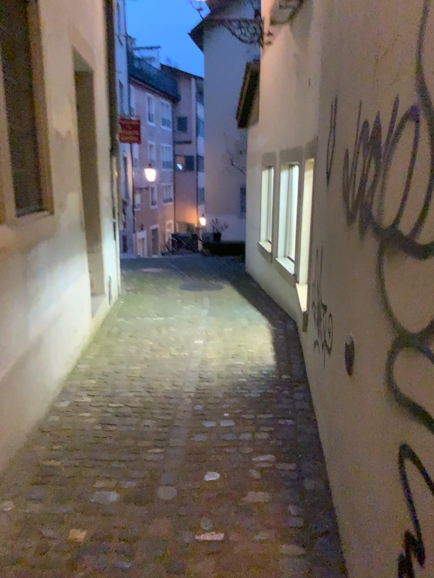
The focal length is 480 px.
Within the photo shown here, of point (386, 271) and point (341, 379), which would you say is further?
point (341, 379)

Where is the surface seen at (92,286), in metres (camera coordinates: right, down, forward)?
(-1.18, 0.04, 4.56)

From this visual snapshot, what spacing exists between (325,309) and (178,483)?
1.08 meters

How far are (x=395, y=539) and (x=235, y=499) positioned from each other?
1051 millimetres

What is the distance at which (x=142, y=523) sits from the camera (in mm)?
1827

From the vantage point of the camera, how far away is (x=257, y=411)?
2.84 m

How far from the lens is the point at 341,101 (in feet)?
6.88

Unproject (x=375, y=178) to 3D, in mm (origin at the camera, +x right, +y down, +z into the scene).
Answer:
(452, -297, 1360)

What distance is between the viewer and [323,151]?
9.18ft

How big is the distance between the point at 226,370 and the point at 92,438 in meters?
1.28

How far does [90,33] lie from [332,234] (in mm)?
3616

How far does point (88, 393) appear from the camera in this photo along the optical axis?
122 inches

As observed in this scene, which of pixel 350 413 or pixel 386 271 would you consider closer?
pixel 386 271

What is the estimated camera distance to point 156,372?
352 centimetres

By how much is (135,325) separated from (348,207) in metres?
3.30

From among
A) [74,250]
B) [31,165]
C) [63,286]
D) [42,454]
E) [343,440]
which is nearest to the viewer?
[343,440]

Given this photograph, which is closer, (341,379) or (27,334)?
(341,379)

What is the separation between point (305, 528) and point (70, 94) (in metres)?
3.46

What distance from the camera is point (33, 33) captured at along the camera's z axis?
2727 millimetres

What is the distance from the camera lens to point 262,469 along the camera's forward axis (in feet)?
7.18

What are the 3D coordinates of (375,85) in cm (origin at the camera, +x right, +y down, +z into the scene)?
(46, -58, 140)

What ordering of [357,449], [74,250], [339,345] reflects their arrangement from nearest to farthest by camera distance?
[357,449] → [339,345] → [74,250]

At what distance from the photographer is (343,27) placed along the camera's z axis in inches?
80.4
